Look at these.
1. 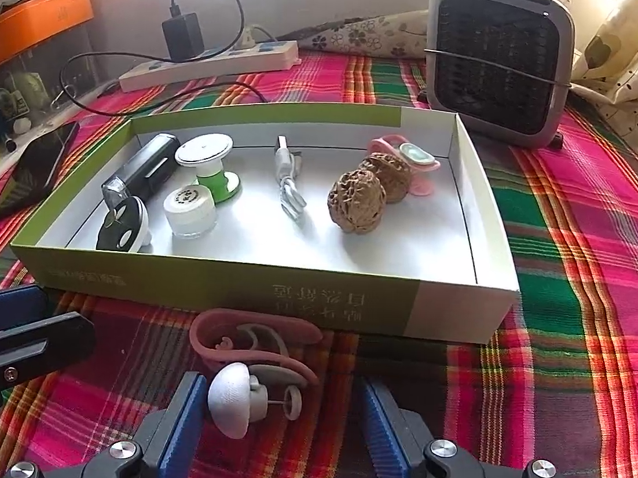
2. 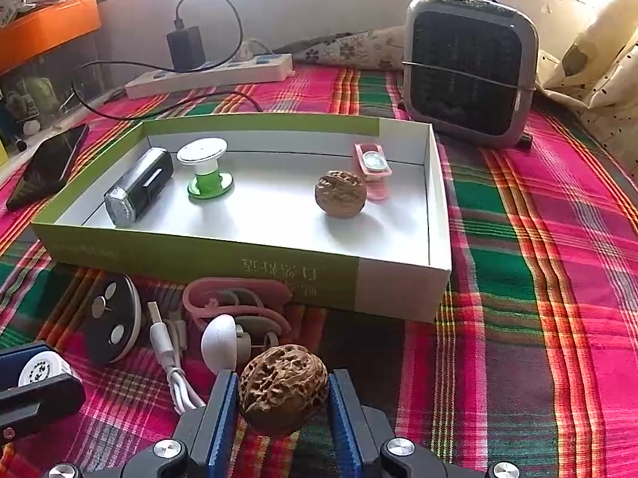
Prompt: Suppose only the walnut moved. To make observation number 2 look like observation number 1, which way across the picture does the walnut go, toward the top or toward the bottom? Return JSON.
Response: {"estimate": "toward the top"}

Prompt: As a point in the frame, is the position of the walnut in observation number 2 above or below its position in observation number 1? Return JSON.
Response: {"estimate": "below"}

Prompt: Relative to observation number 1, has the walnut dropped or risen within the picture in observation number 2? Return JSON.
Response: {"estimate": "dropped"}

